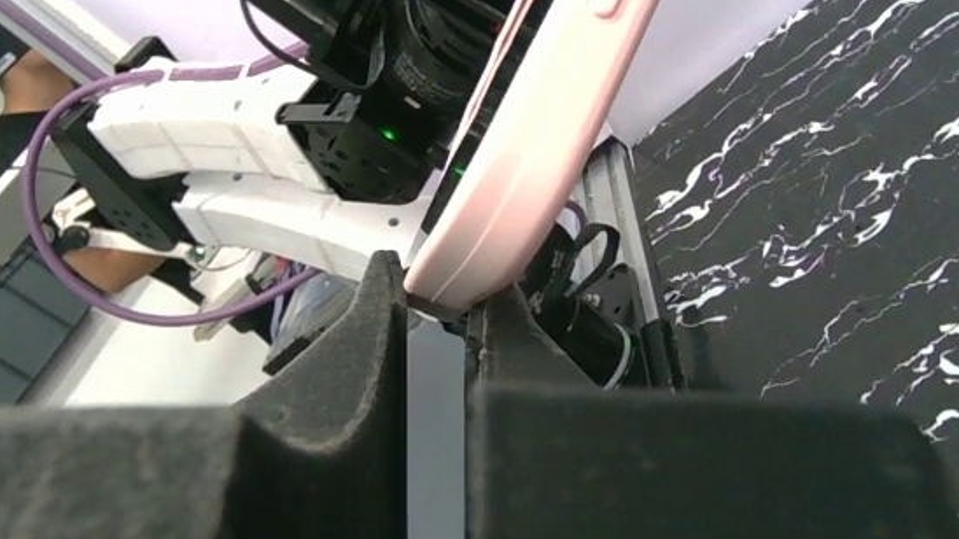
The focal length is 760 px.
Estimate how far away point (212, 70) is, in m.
0.428
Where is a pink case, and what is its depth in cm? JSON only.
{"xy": [517, 182], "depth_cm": 10.0}
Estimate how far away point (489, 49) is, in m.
0.255
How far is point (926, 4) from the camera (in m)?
0.512
